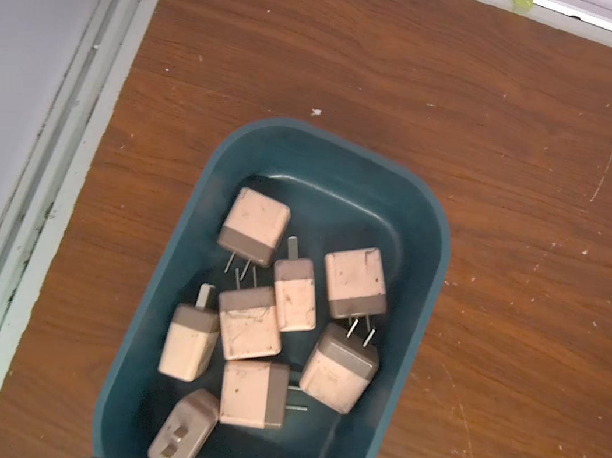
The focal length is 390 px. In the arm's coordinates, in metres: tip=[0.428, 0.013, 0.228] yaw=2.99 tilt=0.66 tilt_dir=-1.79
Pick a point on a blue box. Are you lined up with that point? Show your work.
Blue box: pixel (418, 224)
Spot straight below the gripper: (284, 356)
Error right in the image ≈ 0.095 m
Error up in the image ≈ 0.087 m
Image right, in the arm's axes = (cos(yaw), sin(yaw)) = (cos(2.99), sin(2.99)) = (-0.989, 0.151)
Image up, in the arm's axes = (-sin(yaw), cos(yaw)) = (-0.151, -0.989)
Move = error right × image right + error up × image up = 0.095 × (-0.989, 0.151) + 0.087 × (-0.151, -0.989) = (-0.107, -0.072) m
New position = tip + move = (0.428, 0.013) + (-0.107, -0.072) = (0.321, -0.059) m
Length of the move = √((-0.107)² + (-0.072)²) = 0.129 m
Lined up (within 0.02 m)? 0.129 ≥ 0.02, so no
